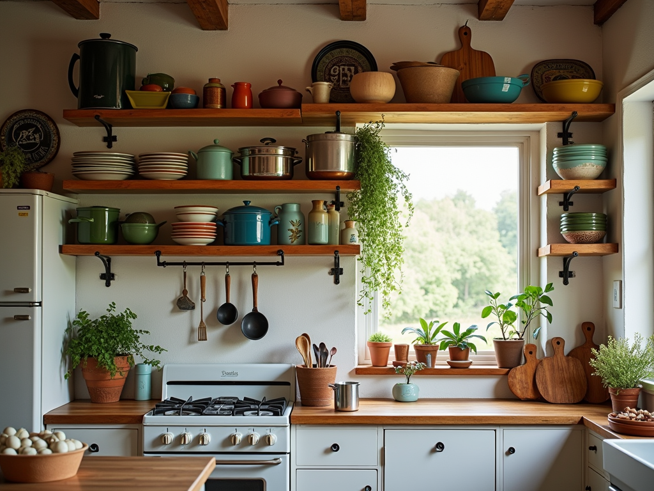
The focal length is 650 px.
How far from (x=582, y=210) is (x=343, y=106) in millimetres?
1362

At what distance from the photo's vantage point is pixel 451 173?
3621 millimetres

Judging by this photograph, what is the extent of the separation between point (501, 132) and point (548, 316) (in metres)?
1.03

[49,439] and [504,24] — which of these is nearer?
[49,439]

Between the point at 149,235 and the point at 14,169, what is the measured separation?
2.26 ft

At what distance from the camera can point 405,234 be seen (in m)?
3.61

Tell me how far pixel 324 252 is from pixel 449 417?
961 mm

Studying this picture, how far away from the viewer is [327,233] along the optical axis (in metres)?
3.24

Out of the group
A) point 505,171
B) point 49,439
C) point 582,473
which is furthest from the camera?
point 505,171

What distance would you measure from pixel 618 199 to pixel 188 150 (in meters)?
2.18

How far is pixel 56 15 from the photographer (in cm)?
345

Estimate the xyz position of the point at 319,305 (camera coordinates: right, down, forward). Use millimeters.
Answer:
(-38, 313, 3383)

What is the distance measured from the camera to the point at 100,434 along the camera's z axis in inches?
116

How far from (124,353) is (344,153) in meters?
1.49

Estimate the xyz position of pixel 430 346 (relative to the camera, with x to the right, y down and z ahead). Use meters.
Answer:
(0.54, 0.52, 3.38)

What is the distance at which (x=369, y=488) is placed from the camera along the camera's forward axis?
2.94m

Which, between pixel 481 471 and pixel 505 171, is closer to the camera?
pixel 481 471

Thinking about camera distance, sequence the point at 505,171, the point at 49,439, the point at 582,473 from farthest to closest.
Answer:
the point at 505,171
the point at 582,473
the point at 49,439

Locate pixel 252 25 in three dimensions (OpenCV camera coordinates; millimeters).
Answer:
(-393, -1163, 3445)

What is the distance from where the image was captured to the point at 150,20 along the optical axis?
345cm

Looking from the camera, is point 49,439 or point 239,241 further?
point 239,241

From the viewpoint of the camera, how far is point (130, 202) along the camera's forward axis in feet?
11.2

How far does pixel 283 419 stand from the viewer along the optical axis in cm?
287
